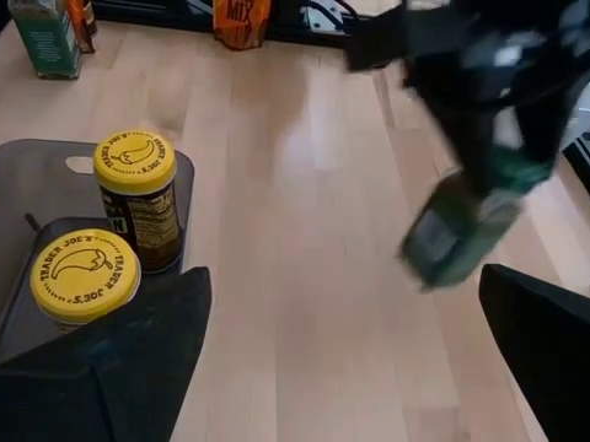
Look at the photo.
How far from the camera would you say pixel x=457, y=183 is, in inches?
9.5

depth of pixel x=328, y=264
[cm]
35.7

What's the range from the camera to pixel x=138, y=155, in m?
0.247

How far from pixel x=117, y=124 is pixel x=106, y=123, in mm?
11

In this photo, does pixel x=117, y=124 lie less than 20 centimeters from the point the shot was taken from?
Nope.

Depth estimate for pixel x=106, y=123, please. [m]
0.418

